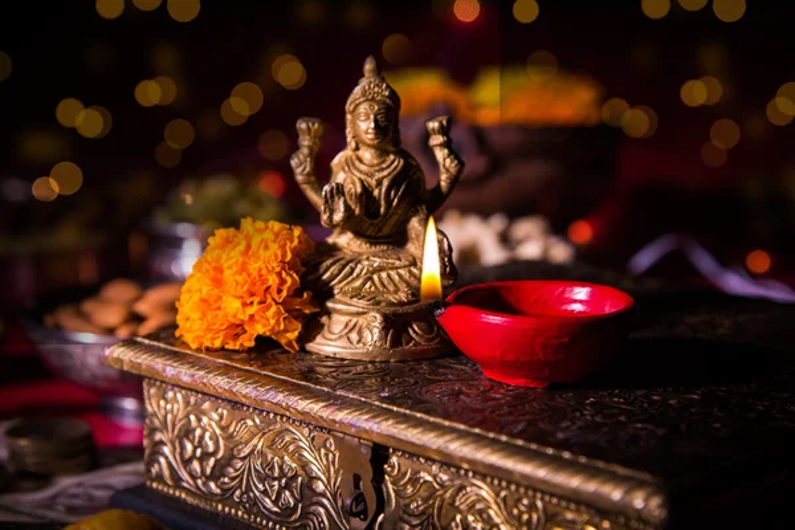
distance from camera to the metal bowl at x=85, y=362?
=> Approx. 71.5 centimetres
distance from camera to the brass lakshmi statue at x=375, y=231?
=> Approx. 56.9 centimetres
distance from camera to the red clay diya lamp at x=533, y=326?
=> Approx. 49.0 centimetres
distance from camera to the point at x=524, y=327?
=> Approx. 49.1 centimetres
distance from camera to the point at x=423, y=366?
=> Approx. 54.2 centimetres
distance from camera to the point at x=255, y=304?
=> Approx. 54.7 centimetres
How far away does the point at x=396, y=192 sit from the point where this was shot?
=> Approx. 56.3 centimetres
